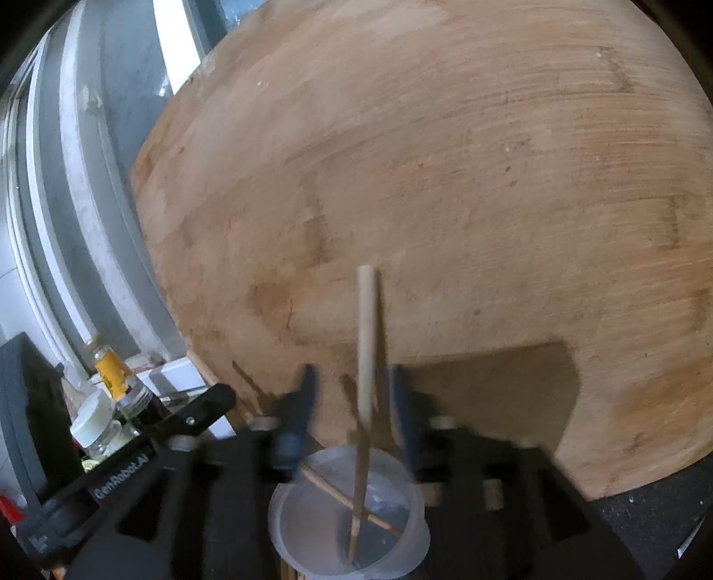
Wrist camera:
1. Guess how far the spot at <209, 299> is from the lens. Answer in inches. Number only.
7.4
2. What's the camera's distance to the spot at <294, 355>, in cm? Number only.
16.6
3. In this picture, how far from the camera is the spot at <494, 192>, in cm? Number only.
8.5
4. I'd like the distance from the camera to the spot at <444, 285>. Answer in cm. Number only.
10.8
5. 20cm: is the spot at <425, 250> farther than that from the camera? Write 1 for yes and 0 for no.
0
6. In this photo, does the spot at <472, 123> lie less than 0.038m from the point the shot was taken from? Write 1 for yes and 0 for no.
0
